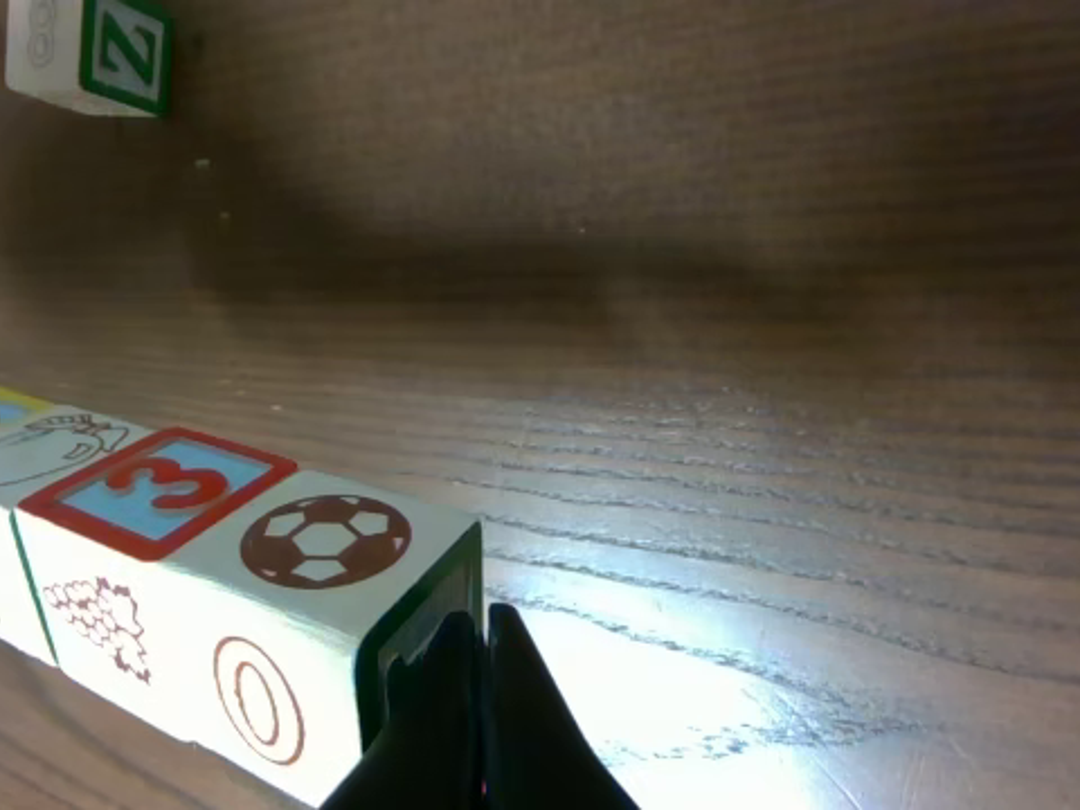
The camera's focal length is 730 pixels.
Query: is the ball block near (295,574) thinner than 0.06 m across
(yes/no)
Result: yes
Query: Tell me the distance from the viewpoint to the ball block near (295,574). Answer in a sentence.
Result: The ball block near (295,574) has a depth from the camera of 9.1 cm.
